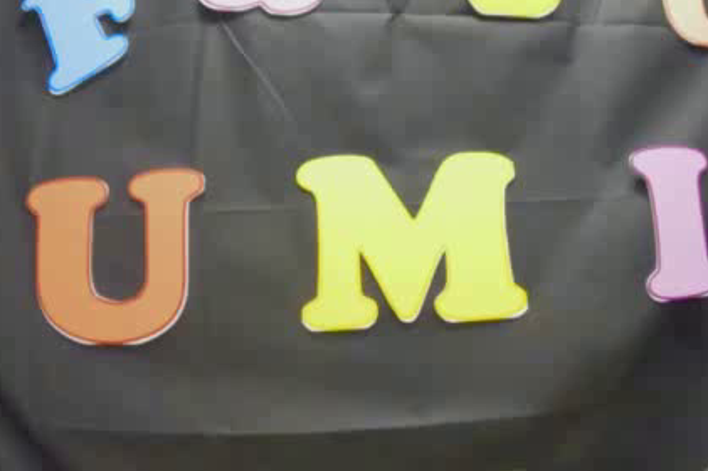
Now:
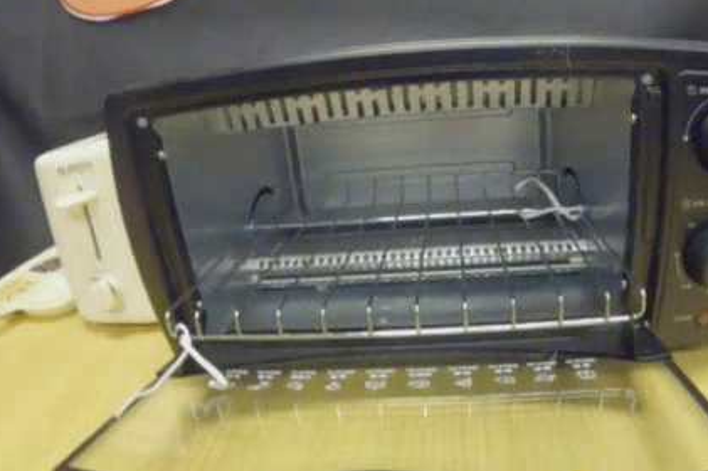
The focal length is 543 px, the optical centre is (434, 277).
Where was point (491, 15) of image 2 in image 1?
[422, 382]
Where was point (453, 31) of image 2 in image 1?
[389, 397]
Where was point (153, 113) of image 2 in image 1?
out of view
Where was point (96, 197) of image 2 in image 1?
out of view
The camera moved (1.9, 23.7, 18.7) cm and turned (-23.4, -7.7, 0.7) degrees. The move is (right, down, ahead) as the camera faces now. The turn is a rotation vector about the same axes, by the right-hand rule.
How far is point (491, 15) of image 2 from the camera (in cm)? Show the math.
Match in image 1: (422, 382)
Lens distortion: too large to triangulate
Depth ≈ 62.4 cm
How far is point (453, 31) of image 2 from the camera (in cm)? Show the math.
Match in image 1: (389, 397)
Lens distortion: too large to triangulate
Depth ≈ 63.1 cm
